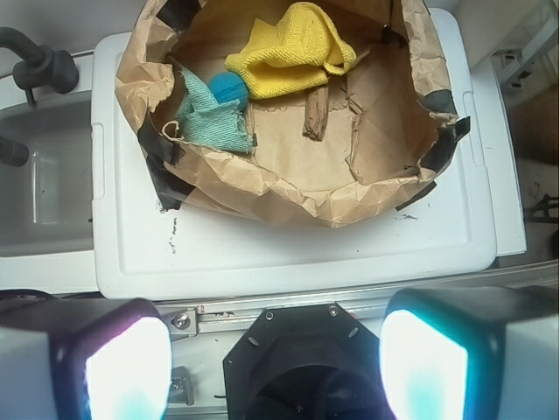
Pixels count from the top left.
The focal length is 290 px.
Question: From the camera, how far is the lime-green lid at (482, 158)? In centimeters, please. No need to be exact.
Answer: Not in this picture.

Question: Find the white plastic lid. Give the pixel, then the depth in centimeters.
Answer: (289, 249), 29 cm

